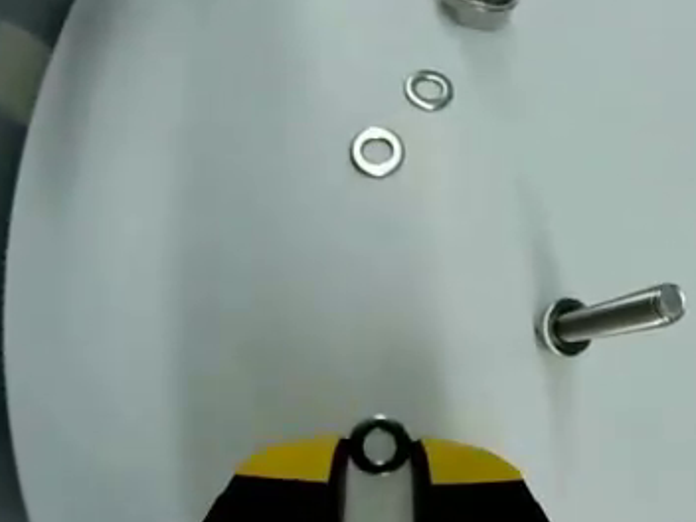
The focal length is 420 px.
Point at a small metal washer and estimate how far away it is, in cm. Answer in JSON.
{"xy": [374, 135], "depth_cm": 14.9}
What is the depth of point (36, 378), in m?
0.129
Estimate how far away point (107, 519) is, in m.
0.115
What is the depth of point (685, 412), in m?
0.121
